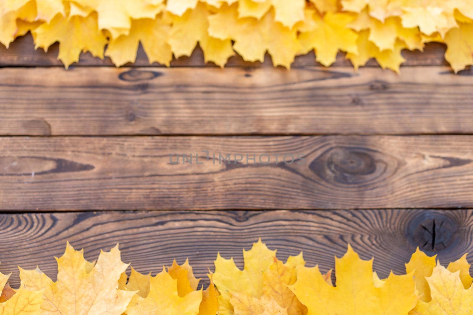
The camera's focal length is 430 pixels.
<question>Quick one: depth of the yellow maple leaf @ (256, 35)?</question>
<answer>Approximately 543 millimeters</answer>
